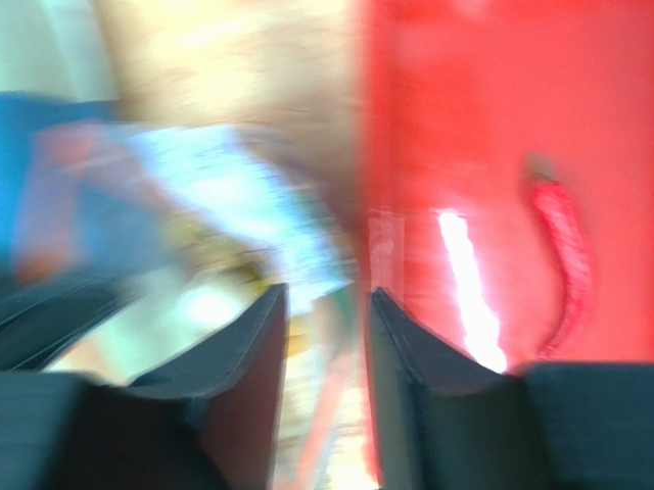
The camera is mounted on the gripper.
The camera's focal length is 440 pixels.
the depth at the surface at (292, 419)? (Unit: centimeters) Just the number.
Answer:
43.8
How far is it from the surface at (615, 114) over to the surface at (407, 226)? (Unit: centimeters) Just the number.
Answer:
19.6
Out of the surface at (182, 34) and the surface at (425, 448), which is closer in?
Answer:
surface at (425, 448)
What's the camera's distance to the surface at (615, 114)? (Unit: centimeters) Just the number.
Answer:
36.5
If you stretched a string from the surface at (425, 448) straight to the surface at (182, 34), how long would it be? (Unit: centimeters) Just the number.
Answer:
44.8
distance from the surface at (292, 419) to the surface at (508, 217)? (Unit: centimeters) Just the number.
Answer:
28.1
How far from the camera would you say the surface at (499, 331) is? (Unit: centimeters) Just the number.
Answer:
39.7
